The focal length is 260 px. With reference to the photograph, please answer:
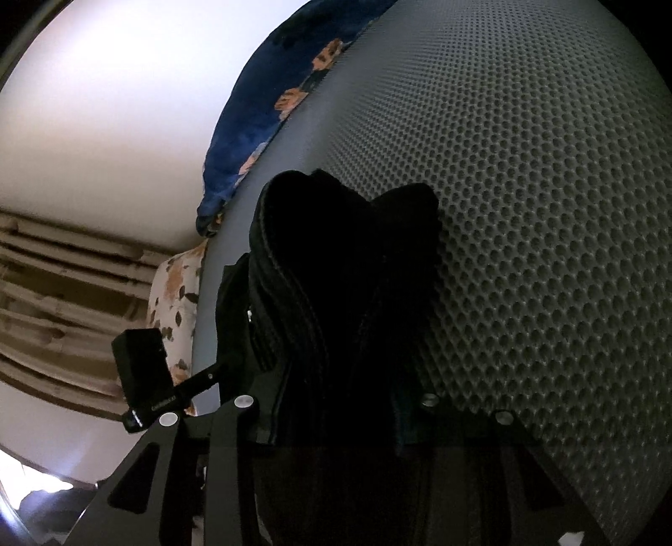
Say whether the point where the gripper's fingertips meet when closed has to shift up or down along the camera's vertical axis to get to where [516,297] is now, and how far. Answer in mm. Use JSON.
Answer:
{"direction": "up", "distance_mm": 32}

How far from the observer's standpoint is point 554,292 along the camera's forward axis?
6.5cm

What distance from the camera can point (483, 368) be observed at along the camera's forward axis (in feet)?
0.266

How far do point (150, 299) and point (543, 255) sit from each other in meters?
1.254

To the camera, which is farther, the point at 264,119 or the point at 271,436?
the point at 264,119

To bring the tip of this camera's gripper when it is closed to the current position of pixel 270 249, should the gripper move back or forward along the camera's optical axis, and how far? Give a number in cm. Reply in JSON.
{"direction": "back", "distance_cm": 3.9}

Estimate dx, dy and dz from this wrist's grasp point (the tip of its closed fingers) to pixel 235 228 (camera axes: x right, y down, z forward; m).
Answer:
(-0.199, -0.150, 0.364)

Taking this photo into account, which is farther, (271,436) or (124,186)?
(124,186)

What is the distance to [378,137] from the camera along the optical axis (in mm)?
163

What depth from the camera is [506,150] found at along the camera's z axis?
0.084 m

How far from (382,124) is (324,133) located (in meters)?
0.100

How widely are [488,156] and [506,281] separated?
5.8cm

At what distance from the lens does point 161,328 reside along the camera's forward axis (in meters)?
0.855

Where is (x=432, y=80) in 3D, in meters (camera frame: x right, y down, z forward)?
(0.066, -0.136, 0.124)

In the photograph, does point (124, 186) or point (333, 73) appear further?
point (124, 186)

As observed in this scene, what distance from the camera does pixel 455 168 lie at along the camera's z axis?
109 millimetres

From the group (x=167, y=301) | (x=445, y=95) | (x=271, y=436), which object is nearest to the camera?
(x=271, y=436)

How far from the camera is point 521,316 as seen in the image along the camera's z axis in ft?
0.242

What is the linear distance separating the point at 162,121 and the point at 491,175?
2.281 feet

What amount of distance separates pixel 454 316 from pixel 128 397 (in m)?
0.270

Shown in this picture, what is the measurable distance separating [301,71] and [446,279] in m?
0.364

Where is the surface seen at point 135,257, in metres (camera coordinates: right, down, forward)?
(-1.002, -0.137, 1.033)

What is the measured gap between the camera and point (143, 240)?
1055mm

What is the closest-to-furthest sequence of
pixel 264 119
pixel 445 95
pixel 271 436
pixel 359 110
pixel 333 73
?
1. pixel 271 436
2. pixel 445 95
3. pixel 359 110
4. pixel 333 73
5. pixel 264 119

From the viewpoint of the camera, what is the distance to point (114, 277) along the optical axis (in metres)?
0.943

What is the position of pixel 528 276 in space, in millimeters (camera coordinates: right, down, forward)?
(70, -3, 74)

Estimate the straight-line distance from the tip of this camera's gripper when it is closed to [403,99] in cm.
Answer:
17.6
